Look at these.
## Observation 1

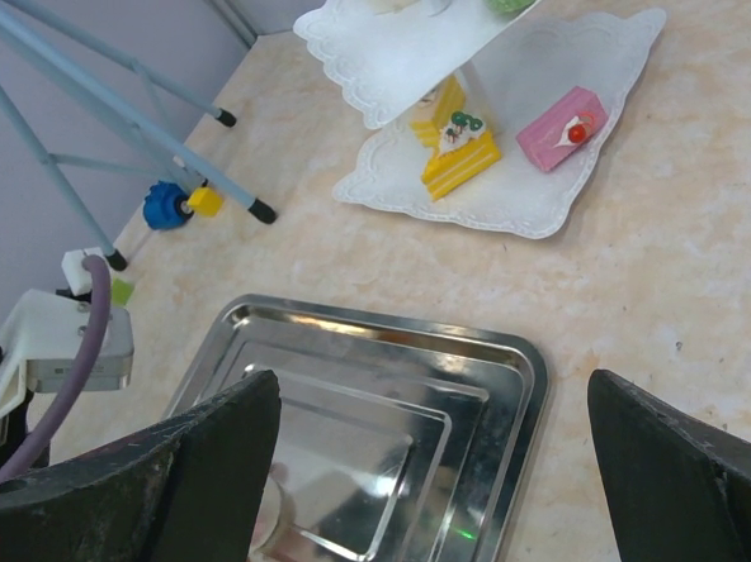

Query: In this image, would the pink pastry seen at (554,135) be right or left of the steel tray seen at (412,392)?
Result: Right.
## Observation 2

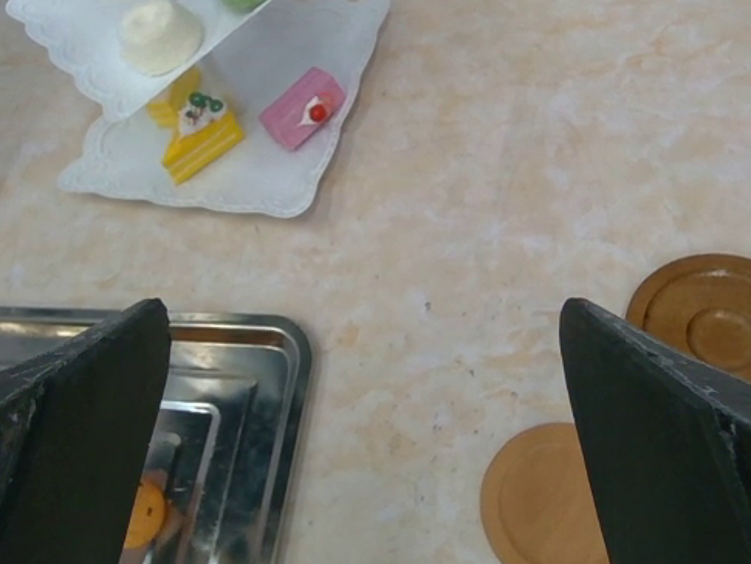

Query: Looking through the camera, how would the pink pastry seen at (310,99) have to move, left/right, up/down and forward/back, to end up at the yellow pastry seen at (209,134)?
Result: 8.5 cm left / 2.5 cm down / 1.7 cm forward.
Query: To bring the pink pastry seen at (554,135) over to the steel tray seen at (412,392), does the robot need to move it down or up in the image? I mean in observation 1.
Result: Down.
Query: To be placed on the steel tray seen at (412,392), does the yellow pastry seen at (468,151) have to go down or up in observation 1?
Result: Down.
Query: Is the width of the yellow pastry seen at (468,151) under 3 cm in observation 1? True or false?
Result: False.
